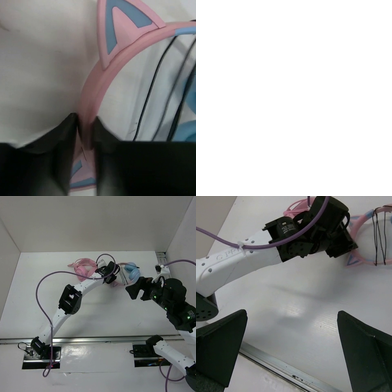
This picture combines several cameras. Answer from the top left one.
Depth ordering question: the pink cat-ear headband @ (100, 77) in front of the spot at pixel (55, 109) relative to the camera?
(a) Yes (b) No
Answer: a
please estimate depth for the cat ear @ (122, 24)
(a) 53 mm (b) 199 mm (c) 387 mm (d) 103 mm
Answer: d
What's the camera depth reading for the spot at pixel (15, 87)?
(a) 118 mm (b) 81 mm
Answer: a
Estimate depth: the spot at pixel (36, 54).
(a) 69 mm (b) 120 mm
Answer: b
How far from the camera would you say the spot at pixel (28, 53) is?
(a) 54 mm (b) 117 mm (c) 25 mm
Answer: b
Work out whether the spot at pixel (133, 126) or the spot at pixel (138, 11) is the more distant one.
(a) the spot at pixel (133, 126) (b) the spot at pixel (138, 11)
Answer: a
